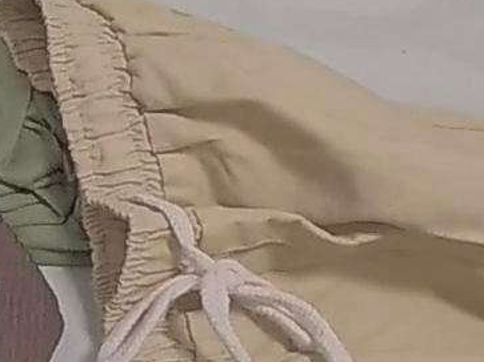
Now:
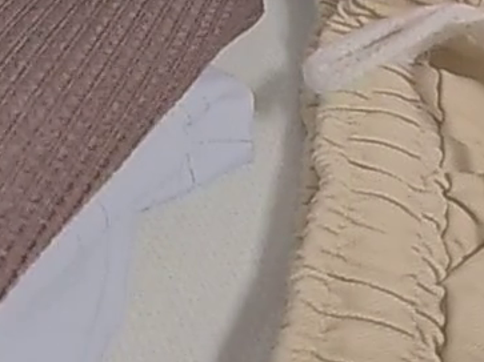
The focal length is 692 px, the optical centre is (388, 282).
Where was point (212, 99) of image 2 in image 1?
out of view
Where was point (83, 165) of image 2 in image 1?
out of view
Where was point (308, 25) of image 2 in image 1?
[96, 312]
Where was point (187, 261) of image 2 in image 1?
out of view
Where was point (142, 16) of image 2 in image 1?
out of view
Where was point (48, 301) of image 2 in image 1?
out of view
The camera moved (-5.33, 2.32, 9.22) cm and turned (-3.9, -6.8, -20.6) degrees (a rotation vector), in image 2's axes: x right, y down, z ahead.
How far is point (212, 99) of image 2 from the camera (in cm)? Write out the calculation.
In image 1: out of view, so can't triangulate
Estimated depth: about 12.1 cm
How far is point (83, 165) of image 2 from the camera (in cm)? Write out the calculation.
In image 1: out of view, so can't triangulate
Estimated depth: about 9.3 cm
